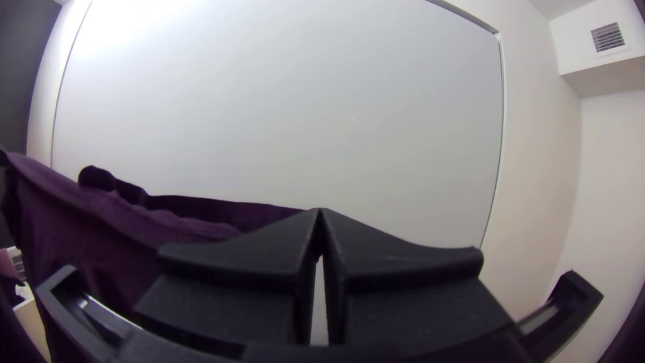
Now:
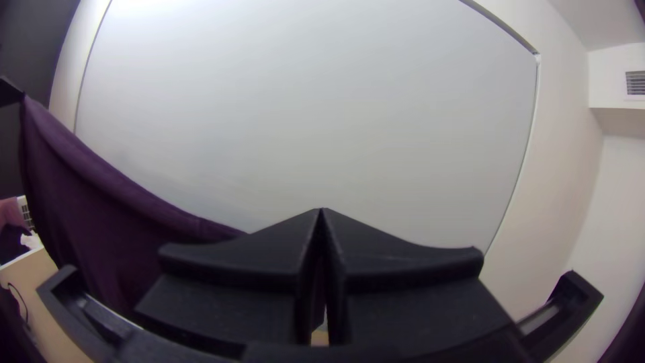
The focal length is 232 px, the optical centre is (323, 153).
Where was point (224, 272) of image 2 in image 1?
on the gripper
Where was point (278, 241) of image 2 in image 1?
on the gripper
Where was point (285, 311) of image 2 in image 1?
on the gripper
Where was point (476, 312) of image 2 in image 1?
on the gripper
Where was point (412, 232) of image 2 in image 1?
hidden
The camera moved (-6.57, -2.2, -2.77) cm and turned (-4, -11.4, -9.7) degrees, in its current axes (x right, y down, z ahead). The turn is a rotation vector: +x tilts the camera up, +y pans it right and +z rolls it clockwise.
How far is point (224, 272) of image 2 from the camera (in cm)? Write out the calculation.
In image 1: it moves with the camera, so can't triangulate
Depth ~ 3.7 cm
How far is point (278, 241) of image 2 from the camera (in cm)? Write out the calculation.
In image 1: it moves with the camera, so can't triangulate
Depth ~ 5.7 cm
